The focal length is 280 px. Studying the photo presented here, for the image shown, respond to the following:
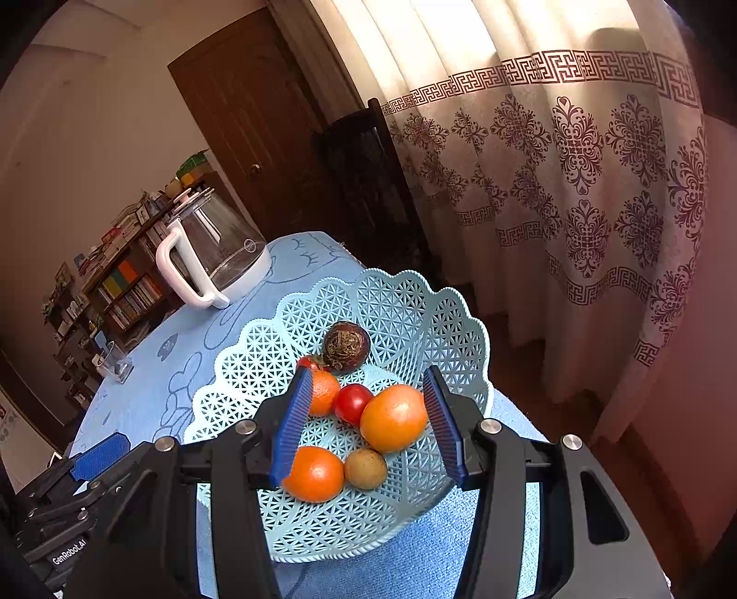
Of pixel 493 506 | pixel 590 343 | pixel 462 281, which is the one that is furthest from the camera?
pixel 462 281

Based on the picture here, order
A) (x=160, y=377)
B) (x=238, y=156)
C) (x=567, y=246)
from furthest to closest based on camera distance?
1. (x=238, y=156)
2. (x=567, y=246)
3. (x=160, y=377)

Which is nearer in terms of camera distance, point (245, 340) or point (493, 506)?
point (493, 506)

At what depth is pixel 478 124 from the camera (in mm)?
492

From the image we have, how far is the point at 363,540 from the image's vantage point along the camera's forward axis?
0.087m

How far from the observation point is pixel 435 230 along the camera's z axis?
1137 millimetres

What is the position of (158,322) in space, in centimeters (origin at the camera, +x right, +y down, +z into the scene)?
(-182.6, 18.0, 200.9)

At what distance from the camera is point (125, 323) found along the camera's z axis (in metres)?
1.858

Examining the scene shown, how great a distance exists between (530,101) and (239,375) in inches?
21.76

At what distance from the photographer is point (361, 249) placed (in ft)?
4.684

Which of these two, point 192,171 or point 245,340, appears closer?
point 245,340

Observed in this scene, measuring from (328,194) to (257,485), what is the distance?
205.4 cm

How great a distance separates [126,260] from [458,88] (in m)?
2.393

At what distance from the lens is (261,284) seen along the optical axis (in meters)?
0.449

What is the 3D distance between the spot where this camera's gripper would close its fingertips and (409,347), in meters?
0.088

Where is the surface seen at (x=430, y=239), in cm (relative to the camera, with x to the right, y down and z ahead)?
(28.8, -27.6, 120.8)

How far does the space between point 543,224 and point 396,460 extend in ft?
1.775

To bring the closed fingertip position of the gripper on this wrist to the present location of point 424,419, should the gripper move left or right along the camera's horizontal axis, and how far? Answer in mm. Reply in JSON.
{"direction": "right", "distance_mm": 32}

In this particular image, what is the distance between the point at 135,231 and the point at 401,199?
1.852 m

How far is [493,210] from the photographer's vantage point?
2.070ft

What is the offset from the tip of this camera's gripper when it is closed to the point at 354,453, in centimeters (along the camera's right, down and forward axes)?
(-0.8, 5.1, 1.8)

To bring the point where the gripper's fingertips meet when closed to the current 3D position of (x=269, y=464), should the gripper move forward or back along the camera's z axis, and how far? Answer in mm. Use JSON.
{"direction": "back", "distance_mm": 65}

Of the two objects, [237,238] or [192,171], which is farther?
[192,171]

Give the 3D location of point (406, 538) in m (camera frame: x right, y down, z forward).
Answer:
(0.021, 0.121, 0.107)

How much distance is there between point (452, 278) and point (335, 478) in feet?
3.773

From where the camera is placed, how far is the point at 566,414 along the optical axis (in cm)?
60.9

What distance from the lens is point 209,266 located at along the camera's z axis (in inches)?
16.37
